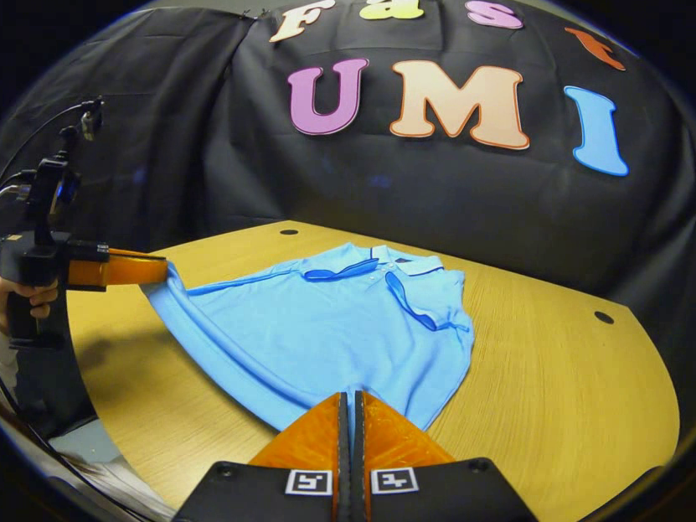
Camera-to-shirt at 317,325 range in cm? Digits only. Answer: 33.7
From the camera's point of view, is the surface at 535,343 more than 10 cm away? Answer: yes
distance the surface at 527,359 and the shirt at 317,325
Measure in cm. Digits only. Answer: 28.4
From the camera, how far is the surface at 531,152 in cm? Digits only. Answer: 49.1
Between the surface at 531,152 and the surface at 535,343, what's the distance in cm? Digits only. Answer: 51.2
What's the straight distance from the surface at 368,369 over to the surface at 377,354 in cm? Digits only. Answer: 3.1
The surface at 377,354 is how far from the camera in cm? Digits only. Answer: 28.8
